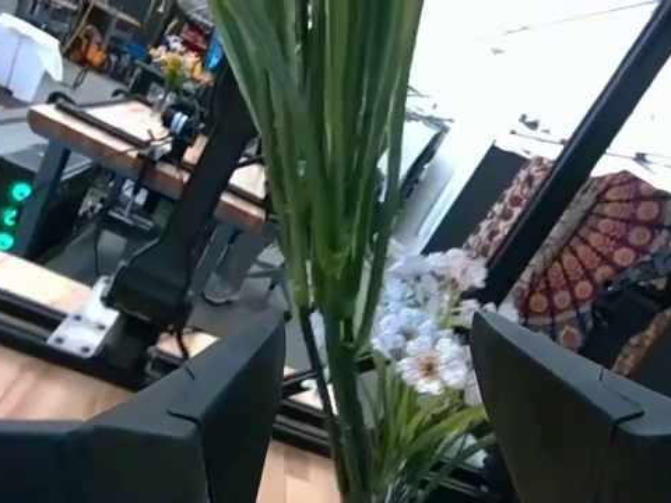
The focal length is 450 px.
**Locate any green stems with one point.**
(x=333, y=210)

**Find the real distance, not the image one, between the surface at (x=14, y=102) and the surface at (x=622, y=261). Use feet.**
Roughly 15.7 ft in a straight line.

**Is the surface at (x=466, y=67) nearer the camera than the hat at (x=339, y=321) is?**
I can't tell, because I don't see any hat.

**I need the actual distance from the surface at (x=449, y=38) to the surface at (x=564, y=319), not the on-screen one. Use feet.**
Around 9.6 ft, point to point.

